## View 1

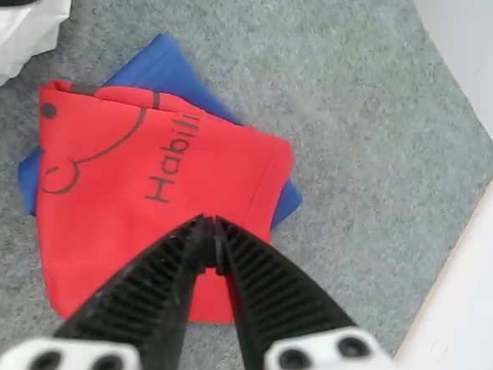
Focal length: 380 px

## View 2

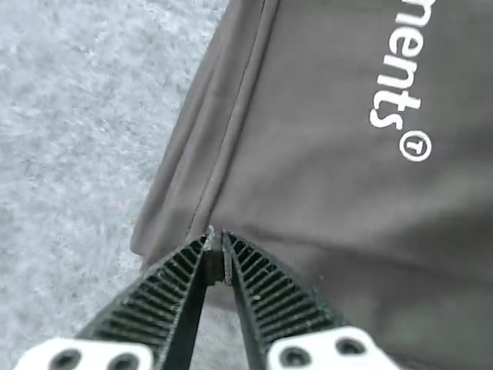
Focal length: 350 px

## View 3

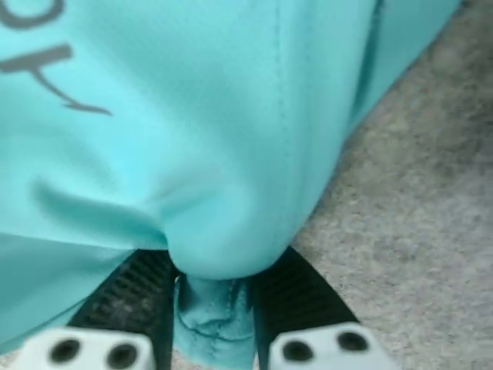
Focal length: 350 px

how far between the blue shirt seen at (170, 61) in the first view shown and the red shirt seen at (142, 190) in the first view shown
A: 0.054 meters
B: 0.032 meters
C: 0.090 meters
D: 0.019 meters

C: 0.090 meters

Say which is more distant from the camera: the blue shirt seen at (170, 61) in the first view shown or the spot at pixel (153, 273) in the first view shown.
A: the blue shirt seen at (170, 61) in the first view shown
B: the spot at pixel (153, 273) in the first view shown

A: the blue shirt seen at (170, 61) in the first view shown

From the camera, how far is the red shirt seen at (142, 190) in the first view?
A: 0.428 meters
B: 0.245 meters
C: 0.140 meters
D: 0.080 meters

B: 0.245 meters

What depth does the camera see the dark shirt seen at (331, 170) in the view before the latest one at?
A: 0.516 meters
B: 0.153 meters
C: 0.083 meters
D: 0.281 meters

B: 0.153 meters

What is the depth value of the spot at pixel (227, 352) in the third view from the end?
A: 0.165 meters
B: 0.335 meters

B: 0.335 meters

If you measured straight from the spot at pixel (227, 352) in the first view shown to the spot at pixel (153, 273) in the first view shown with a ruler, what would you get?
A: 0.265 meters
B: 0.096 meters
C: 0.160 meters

A: 0.265 meters

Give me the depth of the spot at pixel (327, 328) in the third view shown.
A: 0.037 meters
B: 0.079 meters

B: 0.079 meters

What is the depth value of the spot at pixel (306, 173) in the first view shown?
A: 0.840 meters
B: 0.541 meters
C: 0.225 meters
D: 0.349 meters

D: 0.349 meters

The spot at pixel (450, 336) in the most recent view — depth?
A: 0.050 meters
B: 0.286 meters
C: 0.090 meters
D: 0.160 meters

D: 0.160 meters

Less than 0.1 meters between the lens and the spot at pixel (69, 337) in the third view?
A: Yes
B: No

A: Yes

